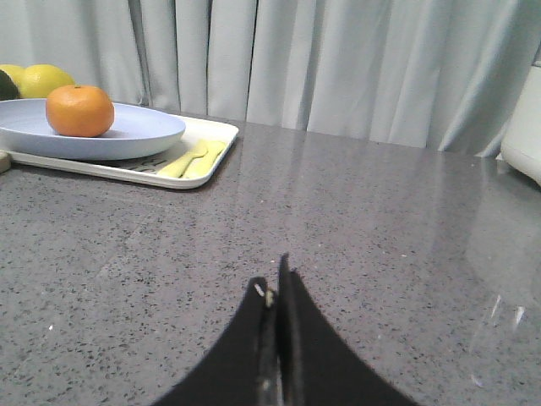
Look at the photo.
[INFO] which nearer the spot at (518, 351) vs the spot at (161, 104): spot at (518, 351)
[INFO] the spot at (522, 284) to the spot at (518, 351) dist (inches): 3.8
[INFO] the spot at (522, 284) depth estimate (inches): 13.4
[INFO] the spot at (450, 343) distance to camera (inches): 10.2
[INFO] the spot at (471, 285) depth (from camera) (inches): 12.9
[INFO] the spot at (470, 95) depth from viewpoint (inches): 26.9
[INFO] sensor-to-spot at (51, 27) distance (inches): 28.6
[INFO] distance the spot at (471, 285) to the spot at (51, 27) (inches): 29.7
